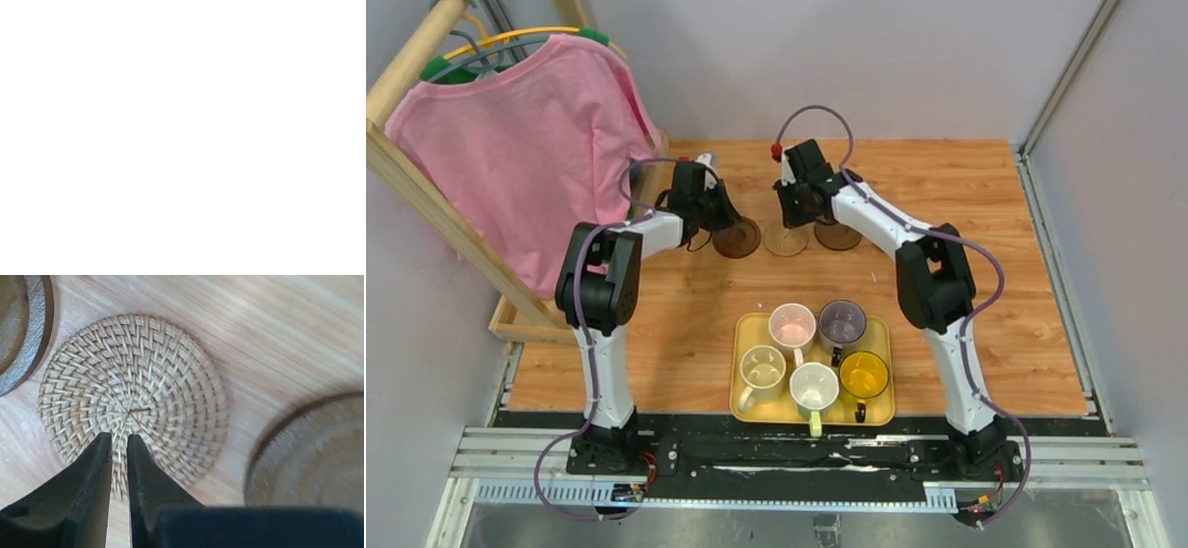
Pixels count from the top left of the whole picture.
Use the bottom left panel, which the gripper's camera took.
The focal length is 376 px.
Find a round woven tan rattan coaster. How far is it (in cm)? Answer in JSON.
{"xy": [133, 397], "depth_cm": 19.2}
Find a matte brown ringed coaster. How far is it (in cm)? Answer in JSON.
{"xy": [354, 474], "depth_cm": 17.9}
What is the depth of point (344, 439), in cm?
17.6
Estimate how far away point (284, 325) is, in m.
0.18
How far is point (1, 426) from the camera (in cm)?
21.3
